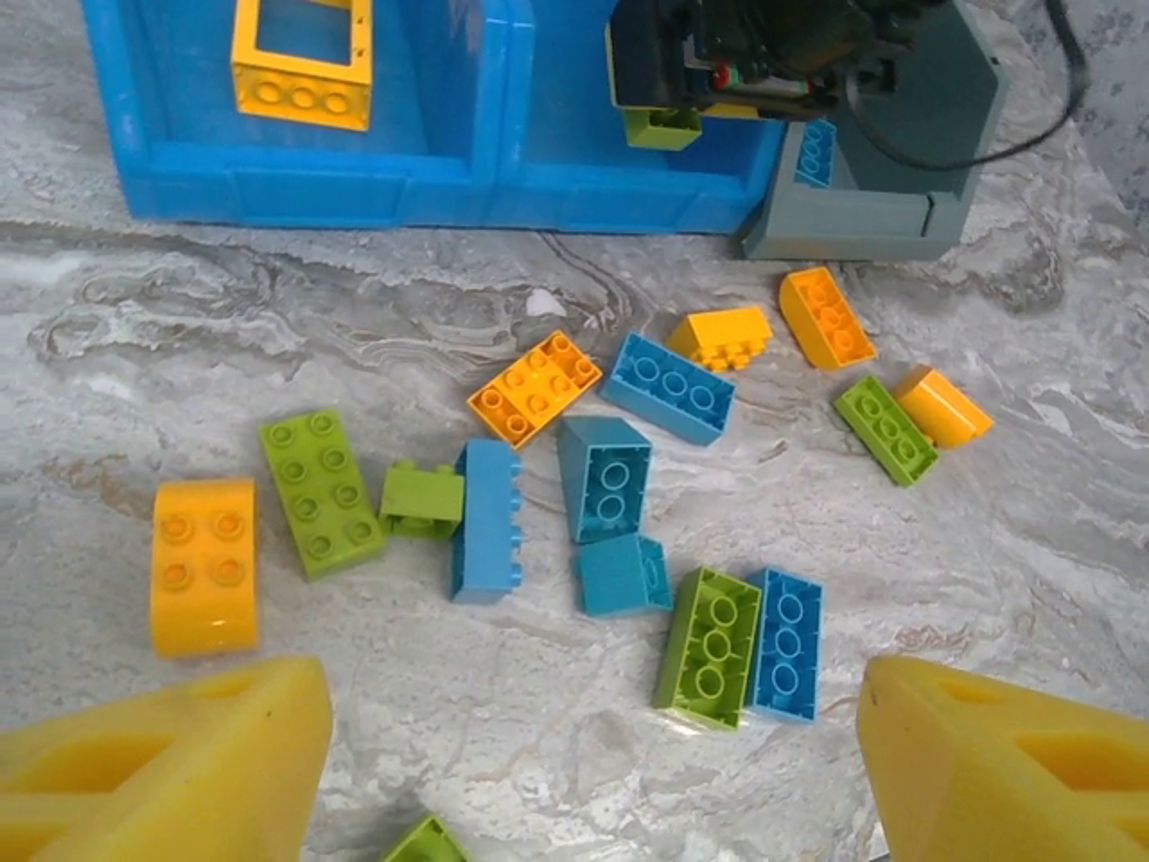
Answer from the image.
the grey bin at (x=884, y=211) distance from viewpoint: 41.1 cm.
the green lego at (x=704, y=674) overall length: 6.4 cm.
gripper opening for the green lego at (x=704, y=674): 3.7 cm.
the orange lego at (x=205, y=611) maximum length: 5.9 cm.
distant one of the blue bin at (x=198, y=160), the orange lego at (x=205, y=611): The blue bin.
